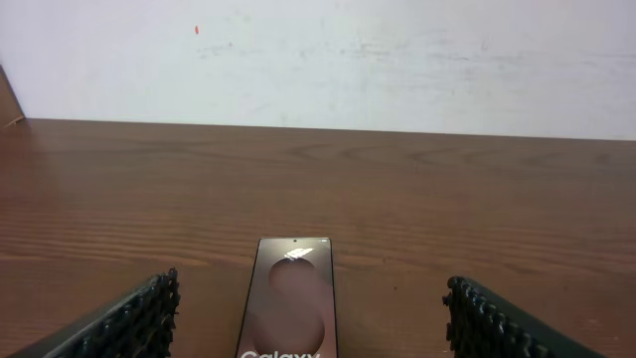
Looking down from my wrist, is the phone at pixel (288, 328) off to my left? Yes.
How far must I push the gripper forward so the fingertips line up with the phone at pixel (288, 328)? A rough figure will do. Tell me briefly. Roughly 11 cm ahead of the tips.
